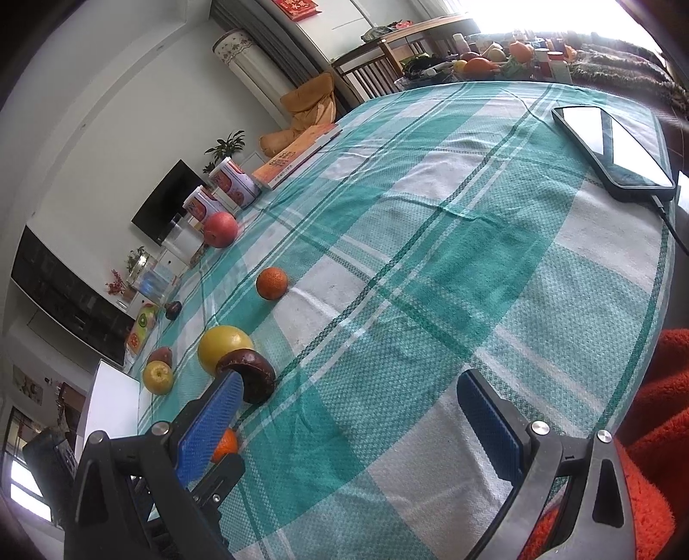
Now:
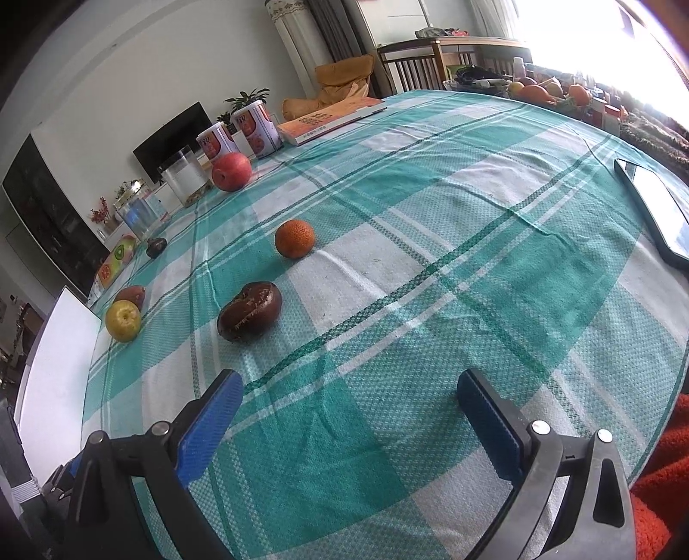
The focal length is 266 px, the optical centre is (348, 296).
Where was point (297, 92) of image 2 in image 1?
[271, 126]
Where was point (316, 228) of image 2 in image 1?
[289, 269]
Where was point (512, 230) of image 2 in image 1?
[441, 226]
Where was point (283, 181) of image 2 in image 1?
[264, 229]
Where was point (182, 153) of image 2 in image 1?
[174, 222]
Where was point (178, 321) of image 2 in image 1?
[201, 368]
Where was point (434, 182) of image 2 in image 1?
[377, 199]
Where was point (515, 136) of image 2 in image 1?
[454, 123]
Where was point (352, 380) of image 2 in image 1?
[320, 385]
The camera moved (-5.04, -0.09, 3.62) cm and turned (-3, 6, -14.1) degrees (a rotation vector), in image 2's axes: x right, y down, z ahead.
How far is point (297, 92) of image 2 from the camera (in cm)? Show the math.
In image 1: (271, 126)
Lens distortion: too large to triangulate
Depth ≈ 216.9 cm
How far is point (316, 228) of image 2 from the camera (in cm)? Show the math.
In image 1: (289, 269)
Lens distortion: small
With the camera's turn undone = (289, 269) rotated by (3, -6, 14.1) degrees = (269, 236)
Shift in x = 269 − 316 = -47 px
Pixels from centre = 269 − 348 = -79 px
Depth = (focal length × move right − pixels from centre × move ahead) ÷ shift = (266 × (-5.04) − (-79) × 3.62) ÷ (-47) = (-1340.64 − (-285.98)) ÷ (-47) = -1054.66 ÷ (-47) = 22.4 cm
